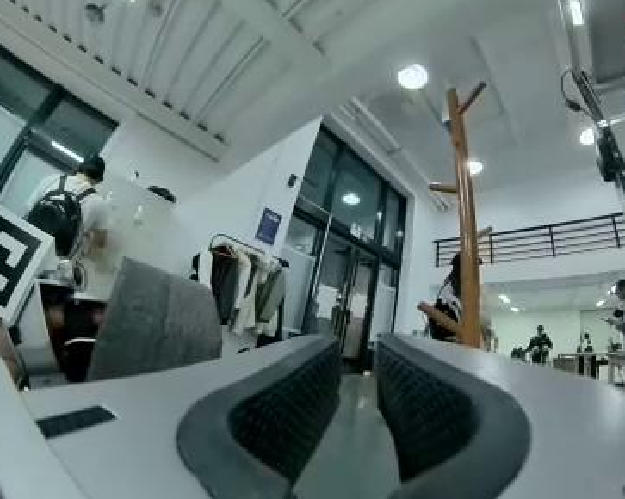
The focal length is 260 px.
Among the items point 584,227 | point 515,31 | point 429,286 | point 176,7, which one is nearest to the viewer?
point 176,7

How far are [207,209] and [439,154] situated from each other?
4678mm

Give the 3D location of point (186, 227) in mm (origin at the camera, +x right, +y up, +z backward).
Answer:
(-1443, 214, -2888)

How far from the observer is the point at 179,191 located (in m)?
2.860

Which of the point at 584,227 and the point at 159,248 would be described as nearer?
the point at 159,248

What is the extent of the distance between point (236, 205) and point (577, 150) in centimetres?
636.9

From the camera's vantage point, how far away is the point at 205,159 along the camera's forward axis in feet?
9.997

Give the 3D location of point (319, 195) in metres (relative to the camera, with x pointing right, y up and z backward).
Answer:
(0.109, 0.929, -4.406)

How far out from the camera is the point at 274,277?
125.39 inches

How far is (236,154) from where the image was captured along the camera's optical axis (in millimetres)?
2815

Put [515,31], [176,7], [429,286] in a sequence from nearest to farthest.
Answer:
[176,7], [515,31], [429,286]

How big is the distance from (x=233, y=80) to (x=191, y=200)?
1476 mm

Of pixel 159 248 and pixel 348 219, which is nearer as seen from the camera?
pixel 159 248

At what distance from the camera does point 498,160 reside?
451.0cm

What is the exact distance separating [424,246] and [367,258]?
1788 millimetres

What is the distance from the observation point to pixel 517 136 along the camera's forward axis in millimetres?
3752

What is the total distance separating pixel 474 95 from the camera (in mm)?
463

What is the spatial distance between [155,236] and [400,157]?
185.83 inches

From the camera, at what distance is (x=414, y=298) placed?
549.1 cm

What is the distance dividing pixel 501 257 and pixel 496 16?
5264 millimetres

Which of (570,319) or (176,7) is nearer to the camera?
(176,7)

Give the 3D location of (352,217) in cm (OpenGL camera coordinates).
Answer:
(74.6, 59.5, -484.7)

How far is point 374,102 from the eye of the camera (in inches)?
162.77
